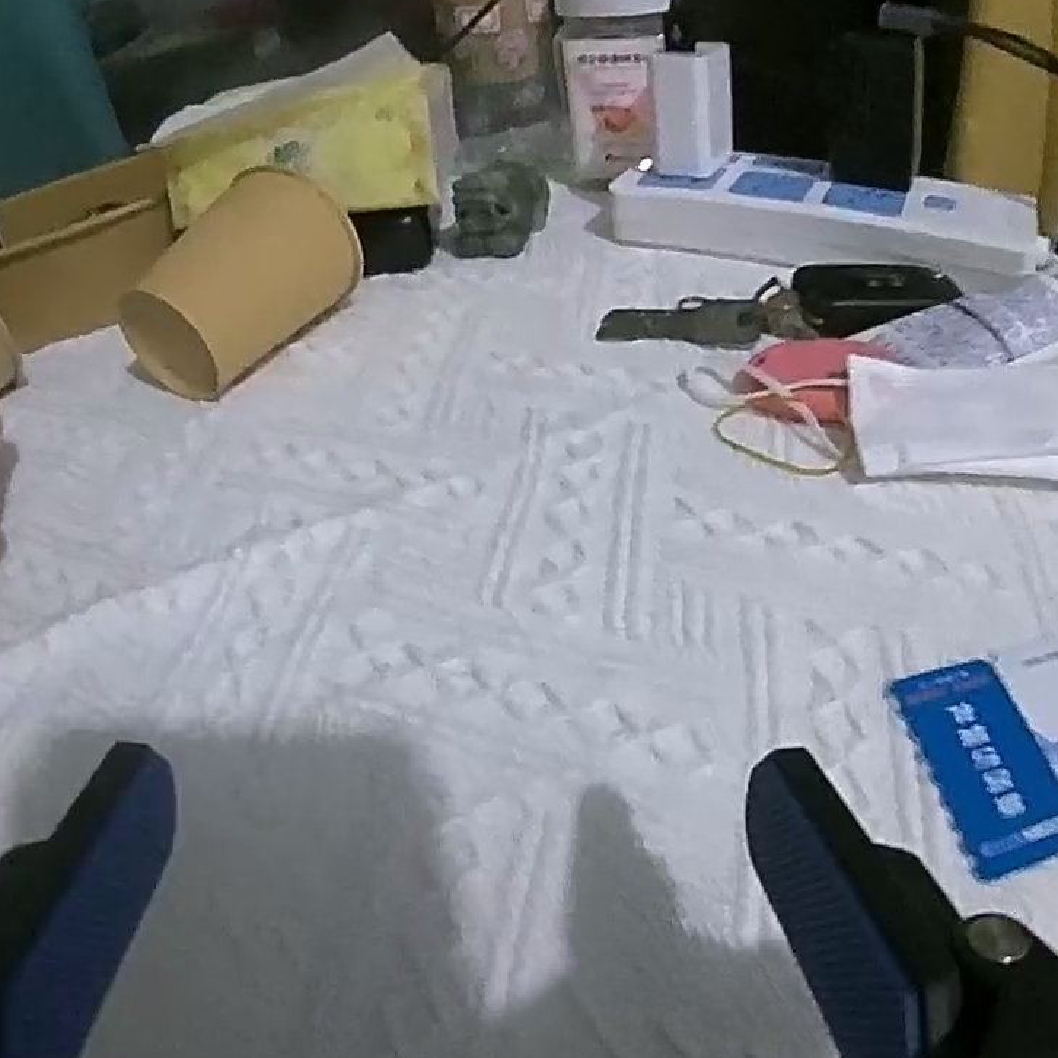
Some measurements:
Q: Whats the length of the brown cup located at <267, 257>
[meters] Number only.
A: 0.100
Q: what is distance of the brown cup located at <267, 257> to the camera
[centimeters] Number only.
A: 32.0
